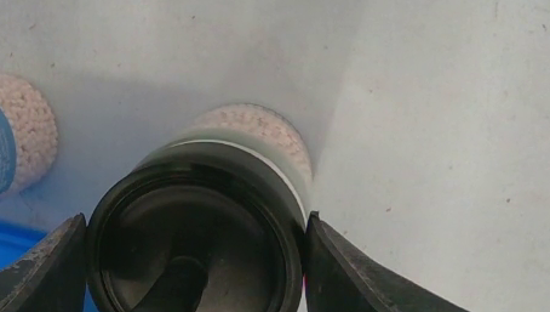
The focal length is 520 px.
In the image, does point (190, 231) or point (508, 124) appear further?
point (508, 124)

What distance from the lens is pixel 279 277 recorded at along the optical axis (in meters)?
0.14

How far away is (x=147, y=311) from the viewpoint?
0.343ft

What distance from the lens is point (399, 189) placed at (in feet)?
0.79

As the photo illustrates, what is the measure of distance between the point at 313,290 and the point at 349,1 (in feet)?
0.45

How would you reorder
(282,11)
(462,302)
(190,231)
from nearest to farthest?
1. (190,231)
2. (282,11)
3. (462,302)

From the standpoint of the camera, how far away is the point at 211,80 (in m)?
0.23

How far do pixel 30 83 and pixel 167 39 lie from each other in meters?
0.07

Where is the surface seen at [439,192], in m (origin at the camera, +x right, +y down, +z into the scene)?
(0.070, 0.016, 0.239)

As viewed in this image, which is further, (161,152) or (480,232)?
(480,232)

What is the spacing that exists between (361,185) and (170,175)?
0.413 feet

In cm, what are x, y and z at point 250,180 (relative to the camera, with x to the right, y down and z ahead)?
(-0.7, 0.6, 13.6)

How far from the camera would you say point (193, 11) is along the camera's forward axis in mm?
228

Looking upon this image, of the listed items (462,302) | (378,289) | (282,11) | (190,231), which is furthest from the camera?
(462,302)

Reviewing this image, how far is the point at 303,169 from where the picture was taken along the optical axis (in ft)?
0.70

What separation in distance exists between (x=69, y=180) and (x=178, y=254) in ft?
0.45

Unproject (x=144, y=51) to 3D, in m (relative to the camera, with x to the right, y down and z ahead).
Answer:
(-0.059, -0.047, 0.233)

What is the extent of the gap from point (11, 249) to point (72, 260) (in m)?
0.15

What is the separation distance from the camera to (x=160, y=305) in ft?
0.35

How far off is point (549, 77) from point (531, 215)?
59 millimetres

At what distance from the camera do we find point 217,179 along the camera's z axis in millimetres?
134

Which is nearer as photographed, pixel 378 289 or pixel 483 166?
pixel 378 289

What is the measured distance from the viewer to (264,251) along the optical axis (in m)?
0.14
